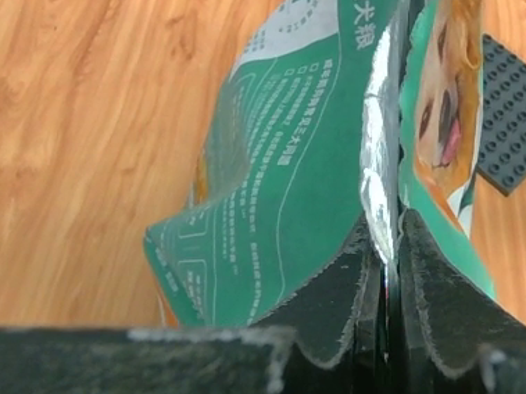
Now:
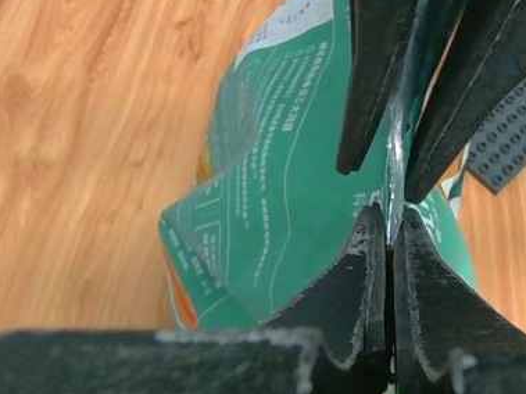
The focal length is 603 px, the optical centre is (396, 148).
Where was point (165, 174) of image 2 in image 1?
[158, 181]
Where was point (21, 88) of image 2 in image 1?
[3, 92]
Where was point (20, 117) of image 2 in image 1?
[2, 123]
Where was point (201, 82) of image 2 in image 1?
[195, 83]
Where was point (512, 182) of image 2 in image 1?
[524, 183]
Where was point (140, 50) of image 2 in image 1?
[130, 50]
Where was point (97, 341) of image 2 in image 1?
on the gripper
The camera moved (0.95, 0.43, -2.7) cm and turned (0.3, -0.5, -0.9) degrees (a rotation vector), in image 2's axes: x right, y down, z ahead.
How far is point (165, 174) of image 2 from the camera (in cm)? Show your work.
In image 1: (158, 181)
Lens distortion: small
With the camera's turn undone = (158, 181) rotated by (-0.3, 0.5, 0.9) degrees = (163, 180)
Shift in y = 180 - 174 = 6 px, too small to triangulate
Depth by eye ≈ 50.7 cm
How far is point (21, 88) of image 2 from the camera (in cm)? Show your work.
In image 1: (3, 92)
Lens distortion: small
With the camera's turn undone = (3, 92) rotated by (-0.3, 0.5, 0.9) degrees = (12, 89)
Shift in x = 12 - 21 = -9 px, too small to triangulate
Depth by eye ≈ 52.6 cm
